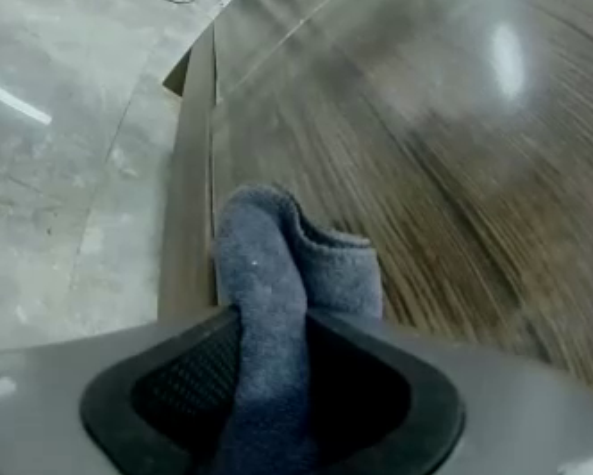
In three-dimensional space, how far apart are point (300,179) and the cloth at (284,258)? Roughly is fine.
Roughly 6 cm in a straight line.
Answer this for the image: the cloth at (284,258) closer to the camera than point (300,179)? (Y/N)
Y
Looking at this photo, what's the depth of point (508,124)? Roughly is fine.
I'd estimate 8 cm.
Give me the depth of point (279,108). Roughly is fine.
Roughly 19 cm from the viewpoint.
For this image, determine the depth of point (420,281). Roughly is fine.
It's about 9 cm away.
How far is point (279,108) located from point (420,281)? Roughly is fine.
Best guess: 16 cm.
Could you estimate how far point (177,190) is from the camera? Roughly is fine.
About 25 cm.
Point (167,111) vs point (465,111), which is nearer the lens?
I'd say point (465,111).
